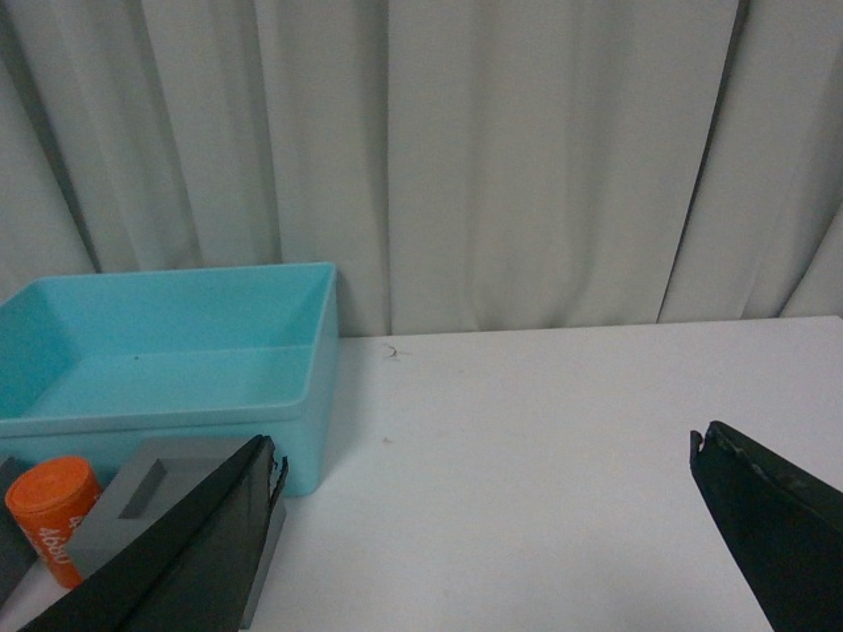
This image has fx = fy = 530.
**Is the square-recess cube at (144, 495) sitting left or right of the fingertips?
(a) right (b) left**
b

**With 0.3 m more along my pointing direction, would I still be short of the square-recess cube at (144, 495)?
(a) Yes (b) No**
b

